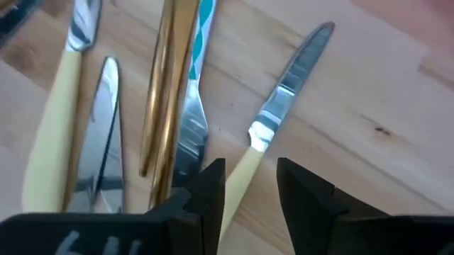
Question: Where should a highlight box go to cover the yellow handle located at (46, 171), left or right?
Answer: left

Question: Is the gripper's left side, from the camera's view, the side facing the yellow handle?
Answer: yes

